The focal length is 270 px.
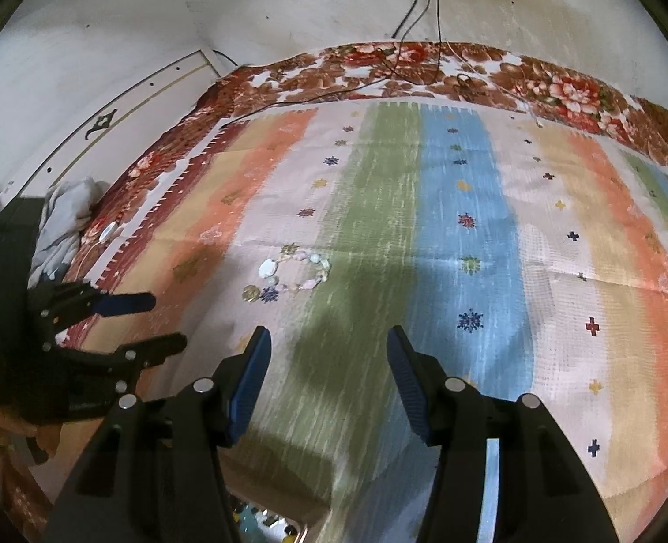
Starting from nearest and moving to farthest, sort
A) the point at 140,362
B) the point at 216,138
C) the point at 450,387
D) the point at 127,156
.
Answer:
the point at 450,387
the point at 140,362
the point at 216,138
the point at 127,156

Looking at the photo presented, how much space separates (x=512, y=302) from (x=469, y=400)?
0.606ft

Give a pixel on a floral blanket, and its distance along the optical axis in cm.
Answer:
(419,70), 58.0 cm

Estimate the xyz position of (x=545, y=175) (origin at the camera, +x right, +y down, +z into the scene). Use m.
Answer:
(0.314, -0.141, 0.292)

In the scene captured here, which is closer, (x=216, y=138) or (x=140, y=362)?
(x=140, y=362)

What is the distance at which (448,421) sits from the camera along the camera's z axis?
6.5cm

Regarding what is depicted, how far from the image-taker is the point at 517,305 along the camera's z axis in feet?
0.67

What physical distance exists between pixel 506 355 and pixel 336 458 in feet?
0.52

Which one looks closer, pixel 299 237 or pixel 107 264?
pixel 299 237

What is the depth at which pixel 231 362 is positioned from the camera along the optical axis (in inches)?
3.56

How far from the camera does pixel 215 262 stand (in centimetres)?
31.0

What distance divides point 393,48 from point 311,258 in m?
0.84

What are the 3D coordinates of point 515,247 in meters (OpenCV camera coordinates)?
(0.190, -0.024, 0.237)

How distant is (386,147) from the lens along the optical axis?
391 mm

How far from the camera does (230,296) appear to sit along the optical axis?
0.28 m

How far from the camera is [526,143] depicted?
0.34 m

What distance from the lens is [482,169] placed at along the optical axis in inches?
12.62

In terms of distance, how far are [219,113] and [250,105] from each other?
0.11m
